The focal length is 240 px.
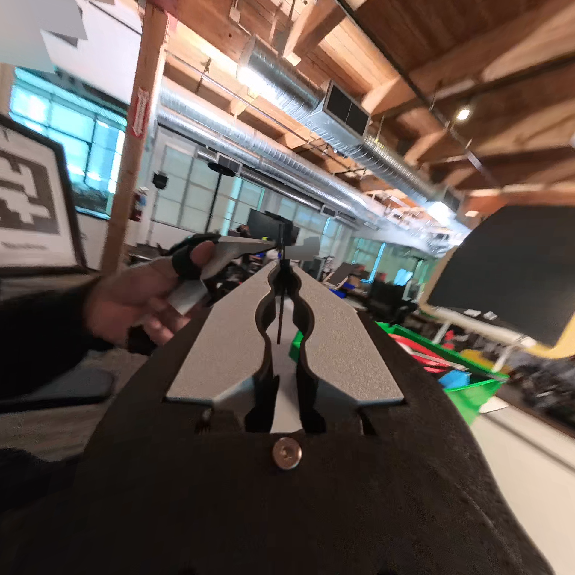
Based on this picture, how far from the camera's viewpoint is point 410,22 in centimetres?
227.5

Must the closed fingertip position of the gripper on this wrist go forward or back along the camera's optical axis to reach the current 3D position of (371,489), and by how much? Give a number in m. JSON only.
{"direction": "back", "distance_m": 0.107}

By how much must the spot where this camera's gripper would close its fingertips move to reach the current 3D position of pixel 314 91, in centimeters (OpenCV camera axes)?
(28.7, -206.9, 240.8)

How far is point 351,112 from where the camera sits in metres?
2.714

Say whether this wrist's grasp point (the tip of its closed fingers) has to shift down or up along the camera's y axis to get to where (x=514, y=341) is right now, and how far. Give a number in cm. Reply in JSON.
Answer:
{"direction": "down", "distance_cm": 13.4}

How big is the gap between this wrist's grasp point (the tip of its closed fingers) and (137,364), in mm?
1828

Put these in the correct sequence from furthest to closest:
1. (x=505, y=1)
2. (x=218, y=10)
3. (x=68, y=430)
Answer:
(x=218, y=10)
(x=505, y=1)
(x=68, y=430)

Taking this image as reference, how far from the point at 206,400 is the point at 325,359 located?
1.45 inches

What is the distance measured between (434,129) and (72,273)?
4.709m

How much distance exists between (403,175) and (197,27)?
3.045 metres

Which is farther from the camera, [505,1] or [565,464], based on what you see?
[505,1]

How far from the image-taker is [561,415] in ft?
4.142

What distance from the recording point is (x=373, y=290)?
4.325m

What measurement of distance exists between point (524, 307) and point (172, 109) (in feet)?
17.407

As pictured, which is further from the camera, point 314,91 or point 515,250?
point 314,91

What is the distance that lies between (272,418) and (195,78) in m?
5.628

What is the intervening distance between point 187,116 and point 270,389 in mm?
5223

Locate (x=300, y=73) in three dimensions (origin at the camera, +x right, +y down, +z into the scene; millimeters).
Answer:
(133, -2189, 2464)

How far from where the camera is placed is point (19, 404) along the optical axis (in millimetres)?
283

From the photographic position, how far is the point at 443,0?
2.027 metres

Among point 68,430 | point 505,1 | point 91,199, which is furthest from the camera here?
point 91,199

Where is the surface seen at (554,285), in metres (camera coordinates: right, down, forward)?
(0.587, -0.004, 0.531)

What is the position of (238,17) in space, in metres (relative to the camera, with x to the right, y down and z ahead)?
(-0.513, -2.830, 2.529)

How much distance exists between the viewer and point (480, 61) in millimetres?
2151

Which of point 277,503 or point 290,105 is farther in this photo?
point 290,105

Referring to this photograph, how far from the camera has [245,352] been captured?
78 mm

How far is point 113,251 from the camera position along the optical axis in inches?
103.07
